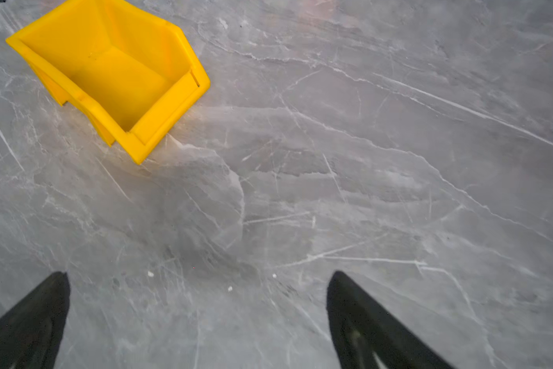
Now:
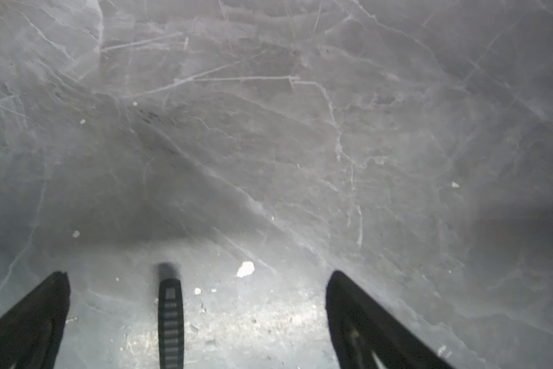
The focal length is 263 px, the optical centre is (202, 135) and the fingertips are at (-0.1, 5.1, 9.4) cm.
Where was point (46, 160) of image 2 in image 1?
[199, 324]
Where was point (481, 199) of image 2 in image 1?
out of view
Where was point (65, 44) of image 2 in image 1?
[215, 216]
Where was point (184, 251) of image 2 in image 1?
out of view
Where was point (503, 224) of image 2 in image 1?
out of view
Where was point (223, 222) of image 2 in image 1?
out of view
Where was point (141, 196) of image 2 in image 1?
out of view
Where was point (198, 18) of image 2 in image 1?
[321, 199]
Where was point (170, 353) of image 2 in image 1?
out of view
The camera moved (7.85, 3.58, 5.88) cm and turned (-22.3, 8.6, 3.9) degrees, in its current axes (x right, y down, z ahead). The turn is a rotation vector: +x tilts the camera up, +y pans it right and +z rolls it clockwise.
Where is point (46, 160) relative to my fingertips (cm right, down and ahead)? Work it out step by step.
In image 1: (199, 324)
Lens distortion: small
Corrected for the turn = (199, 324) rotated by (22.3, -8.6, -3.9) degrees = (170, 200)
Shift in x = 170 - 46 = 124 px
Pixels from centre = 170 - 202 = -32 px
Depth = (focal length * move right - pixels from centre * move ahead) / shift = (263 * 7.85 - (-32) * 5.88) / 124 = (2064.55 - (-188.16)) / 124 = 2252.71 / 124 = 18.2 cm
Right of the camera = (x - centre x) * depth / focal length = (46 - 202) * 18.2 / 263 = -10.8 cm
Down from the camera = (y - centre y) * depth / focal length = (160 - 135) * 18.2 / 263 = 1.7 cm
Offset = (right, down, depth) - fingertips = (-10.8, 1.7, 18.2) - (-0.1, 5.1, 9.4) = (-10.7, -3.4, 8.8) cm
Would the fingertips close on that exact spot? no
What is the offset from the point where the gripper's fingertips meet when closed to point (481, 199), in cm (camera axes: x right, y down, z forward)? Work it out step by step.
In image 1: out of view, so can't triangulate
Estimated depth: about 20.3 cm
Right of the camera: about 21.7 cm
Down from the camera: about 4.6 cm
Offset = (right, down, depth) - fingertips = (21.7, 4.6, 20.3) - (-0.1, 5.1, 9.4) = (21.8, -0.5, 10.9) cm
Would the fingertips close on that exact spot? no
